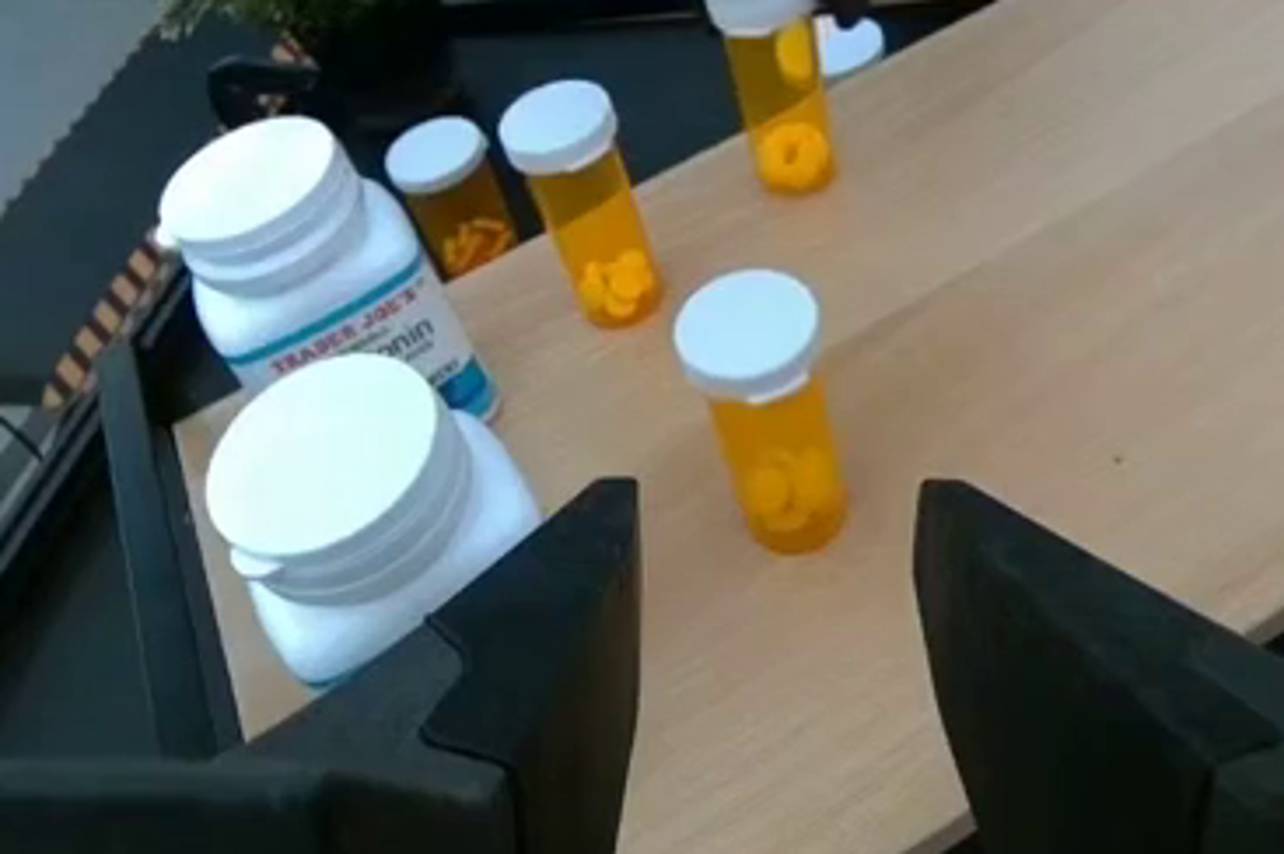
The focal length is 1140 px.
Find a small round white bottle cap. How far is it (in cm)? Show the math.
Position in the image: (746, 327)
Edges: (673, 336), (816, 336)
Span in the image = 816 - 673 = 143 px
Actual span ≈ 2.6 cm
Distance = focal length × actual span / span in the image = 1140 × 2.6 / 143 = 20.7 cm
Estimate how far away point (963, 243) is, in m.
0.289
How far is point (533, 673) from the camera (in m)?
0.069
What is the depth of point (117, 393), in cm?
27.7
